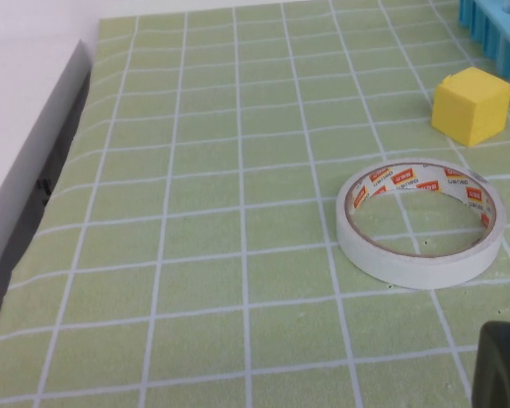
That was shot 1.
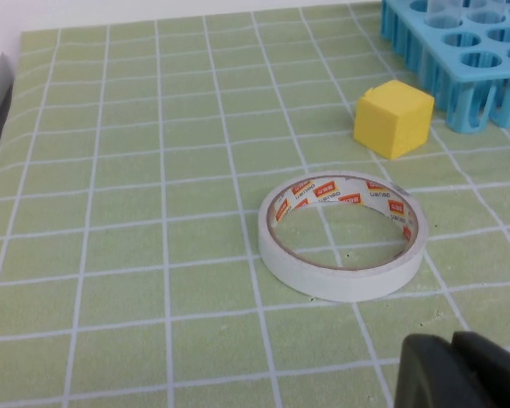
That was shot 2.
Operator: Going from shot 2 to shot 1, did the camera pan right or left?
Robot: left
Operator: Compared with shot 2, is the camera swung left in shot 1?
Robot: yes
